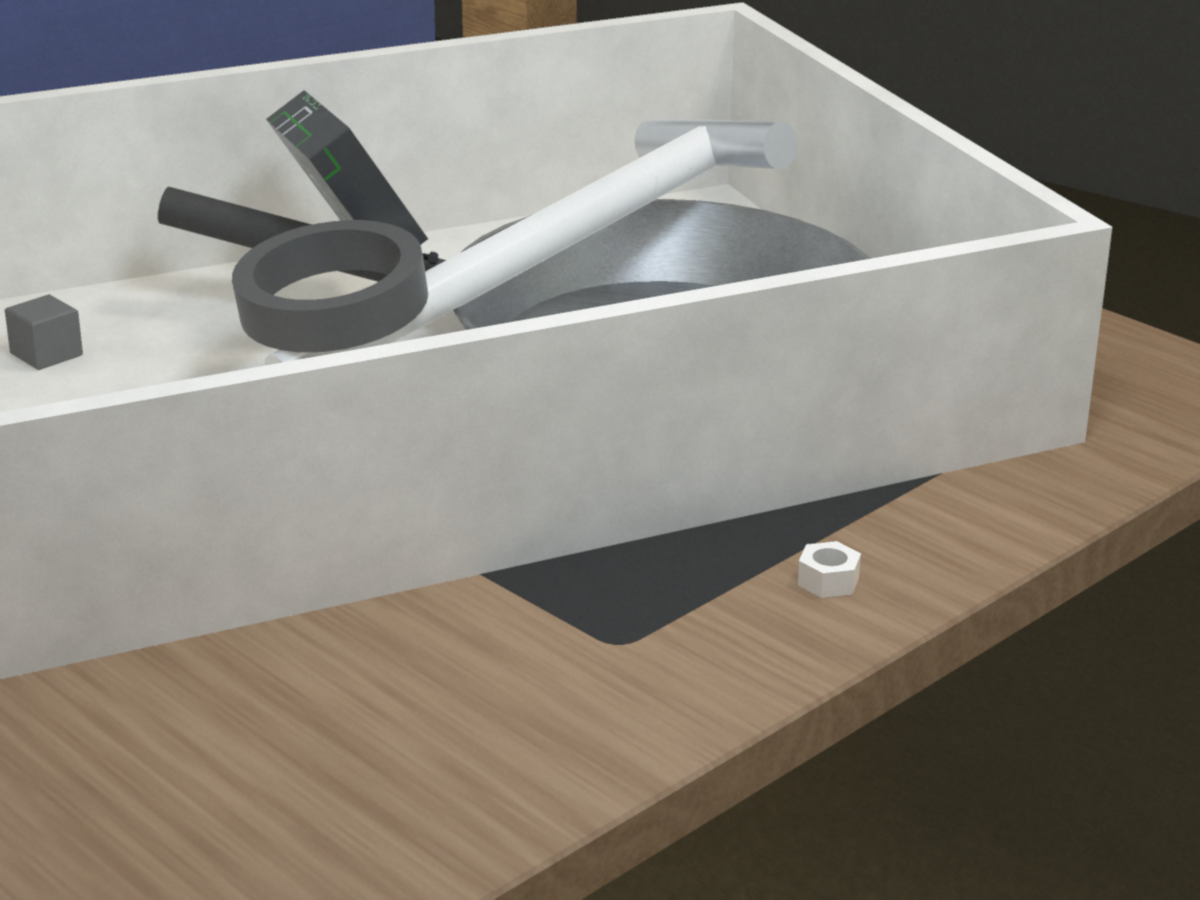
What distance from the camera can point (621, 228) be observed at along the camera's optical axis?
1.32 meters

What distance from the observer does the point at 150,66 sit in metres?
1.53

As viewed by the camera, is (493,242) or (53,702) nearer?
(53,702)

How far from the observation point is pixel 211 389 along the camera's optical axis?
94.3cm

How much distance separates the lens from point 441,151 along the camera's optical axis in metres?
1.37

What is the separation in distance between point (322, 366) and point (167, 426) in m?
0.07

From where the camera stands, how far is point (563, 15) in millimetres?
4073

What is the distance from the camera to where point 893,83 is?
3.77 metres

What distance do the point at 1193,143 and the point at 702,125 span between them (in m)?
2.39

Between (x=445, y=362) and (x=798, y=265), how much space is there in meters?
0.36

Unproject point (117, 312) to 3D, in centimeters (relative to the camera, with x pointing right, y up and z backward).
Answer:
(-27.6, 7.9, -128.6)

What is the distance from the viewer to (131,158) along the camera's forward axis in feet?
4.25

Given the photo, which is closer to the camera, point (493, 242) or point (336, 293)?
point (493, 242)

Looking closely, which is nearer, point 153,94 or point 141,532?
point 141,532

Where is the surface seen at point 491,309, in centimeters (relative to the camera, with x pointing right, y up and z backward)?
(-6.1, 7.9, -125.6)

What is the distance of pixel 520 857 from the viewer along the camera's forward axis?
86.0cm

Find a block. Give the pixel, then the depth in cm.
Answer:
(43, 331), 121.1 cm

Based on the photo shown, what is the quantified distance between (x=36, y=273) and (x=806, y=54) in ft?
1.54
